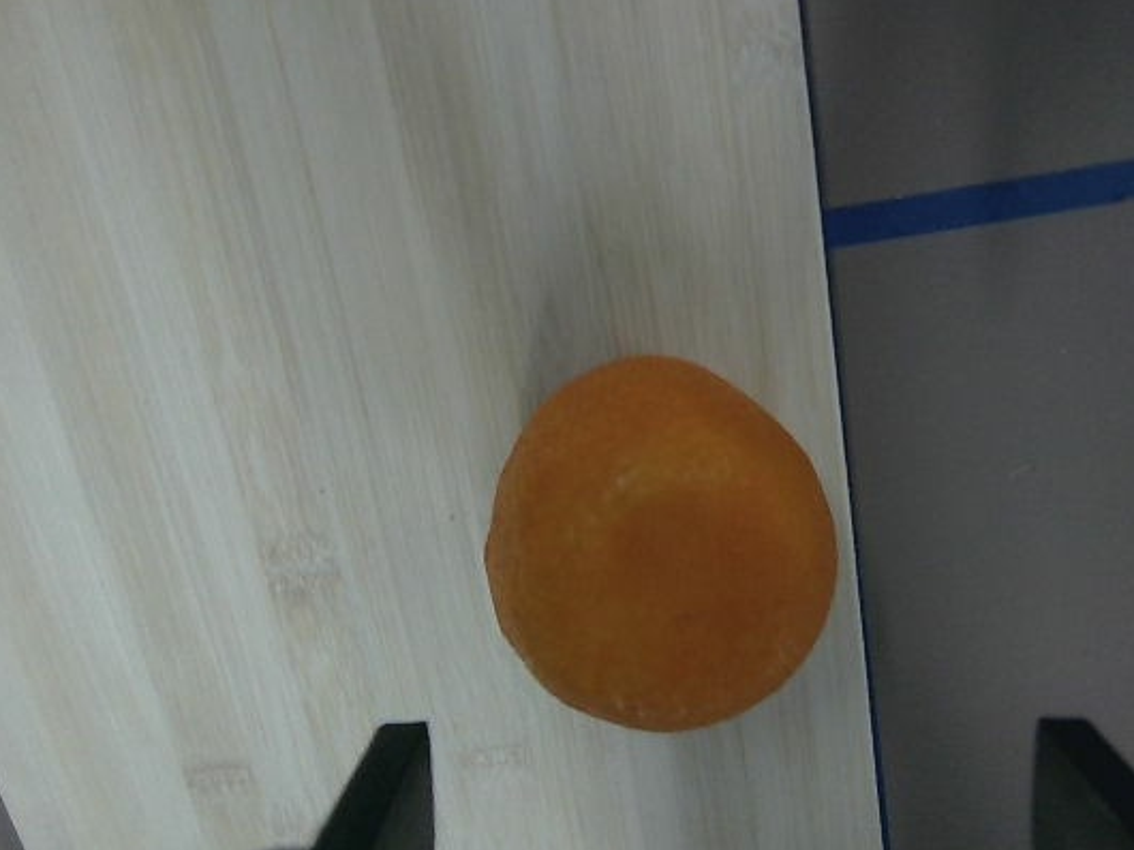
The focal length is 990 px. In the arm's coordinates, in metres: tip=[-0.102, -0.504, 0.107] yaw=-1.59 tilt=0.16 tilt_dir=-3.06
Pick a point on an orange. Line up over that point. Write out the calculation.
Orange: pixel (664, 542)
Spot straight below the gripper: (712, 661)
Error right in the picture: about -0.008 m
Error up in the picture: about 0.023 m
Picture right, in the arm's axes = (cos(yaw), sin(yaw)) = (cos(-1.59), sin(-1.59)) = (-0.019, -1.000)
Picture up, in the arm's axes = (-sin(yaw), cos(yaw)) = (1.000, -0.019)
Move = error right * picture right + error up * picture up = -0.008 * (-0.019, -1.000) + 0.023 * (1.000, -0.019) = (0.023, 0.008) m
Goal = tip + move = (-0.102, -0.504) + (0.023, 0.008) = (-0.079, -0.496) m
Length of the move = sqrt(0.023^2 + 0.008^2) = 0.024 m
Lined up before the move (within 0.02 m)? 0.024 >= 0.02, so no
